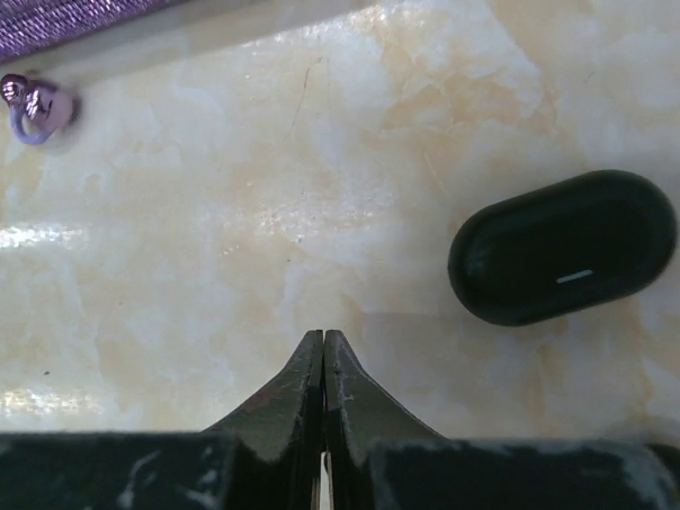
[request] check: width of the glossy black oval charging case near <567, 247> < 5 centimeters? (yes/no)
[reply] yes
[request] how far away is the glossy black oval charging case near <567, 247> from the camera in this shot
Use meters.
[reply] I'd estimate 0.141 meters.
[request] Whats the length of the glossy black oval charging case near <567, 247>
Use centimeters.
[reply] Best guess, 6.6 centimeters.
